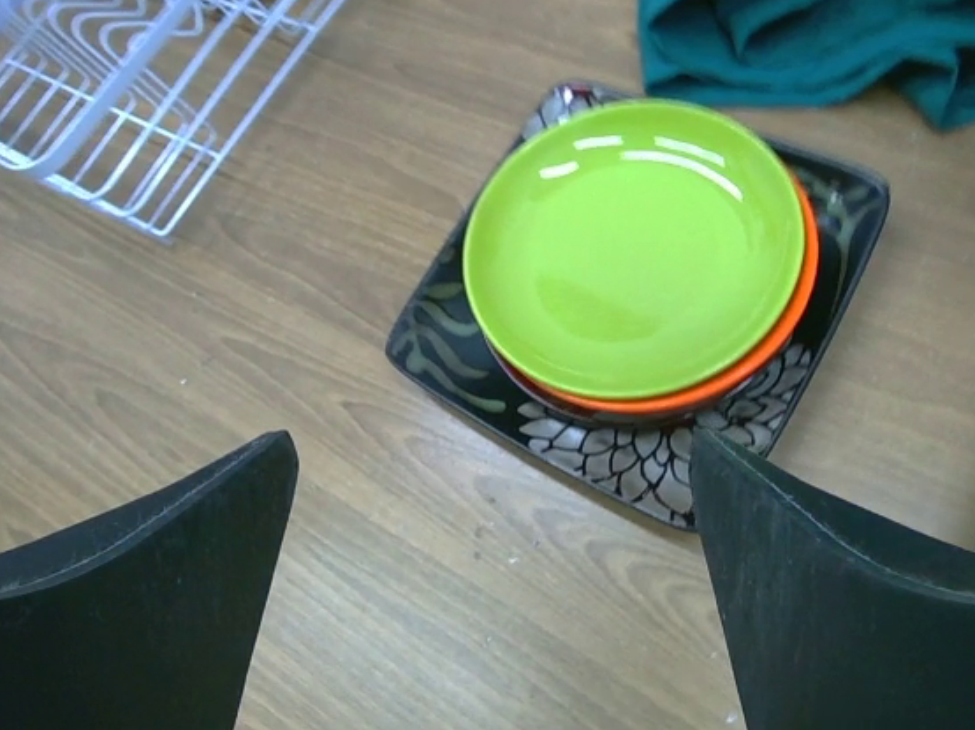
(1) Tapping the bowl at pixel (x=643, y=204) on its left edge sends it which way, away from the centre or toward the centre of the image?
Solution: Away from the centre
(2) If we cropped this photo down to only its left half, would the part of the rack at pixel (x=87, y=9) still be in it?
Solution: Yes
